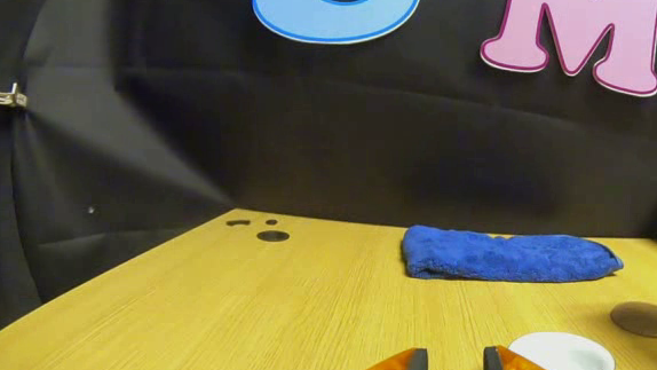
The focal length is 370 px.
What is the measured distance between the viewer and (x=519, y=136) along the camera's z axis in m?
0.567

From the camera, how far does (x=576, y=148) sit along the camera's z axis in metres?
0.549

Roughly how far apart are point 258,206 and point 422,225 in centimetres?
32.5

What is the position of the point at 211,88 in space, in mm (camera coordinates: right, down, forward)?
(-227, -190, 625)

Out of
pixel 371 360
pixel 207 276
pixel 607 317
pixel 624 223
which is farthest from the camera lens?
pixel 624 223

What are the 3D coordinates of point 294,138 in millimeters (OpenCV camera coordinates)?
(-63, -93, 646)

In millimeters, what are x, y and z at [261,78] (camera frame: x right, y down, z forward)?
(-128, -205, 611)

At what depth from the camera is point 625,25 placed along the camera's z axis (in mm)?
444

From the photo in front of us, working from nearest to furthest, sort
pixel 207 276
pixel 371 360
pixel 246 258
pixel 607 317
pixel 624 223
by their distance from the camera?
pixel 371 360, pixel 607 317, pixel 207 276, pixel 246 258, pixel 624 223

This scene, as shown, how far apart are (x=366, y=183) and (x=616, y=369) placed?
0.517 m

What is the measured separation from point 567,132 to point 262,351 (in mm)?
618

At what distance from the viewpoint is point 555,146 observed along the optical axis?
1.828 ft

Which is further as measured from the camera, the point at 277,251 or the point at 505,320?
the point at 277,251

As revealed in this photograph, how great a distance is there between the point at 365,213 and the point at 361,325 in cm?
35.5

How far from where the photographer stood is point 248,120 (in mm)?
646

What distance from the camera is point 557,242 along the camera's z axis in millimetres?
534

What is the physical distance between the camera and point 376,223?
0.687 m

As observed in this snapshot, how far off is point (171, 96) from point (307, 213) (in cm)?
37.0

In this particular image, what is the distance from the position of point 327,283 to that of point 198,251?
0.210 meters

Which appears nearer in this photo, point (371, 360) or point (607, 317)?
point (371, 360)

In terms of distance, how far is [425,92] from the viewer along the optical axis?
22.56 inches

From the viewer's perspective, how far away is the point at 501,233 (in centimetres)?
63.5

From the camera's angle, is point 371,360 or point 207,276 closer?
point 371,360
